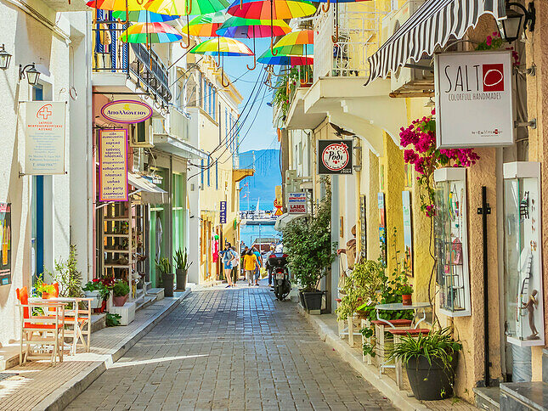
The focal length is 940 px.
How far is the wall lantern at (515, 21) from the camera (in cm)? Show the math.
Opposite edges: (508, 0), (508, 42)
Actual size ≈ 33.2 cm
Size in pixels = 42 − 0 = 42 px
Depth = focal length × actual size / size in pixels = 940 × 33.2 / 42 = 743.0 cm
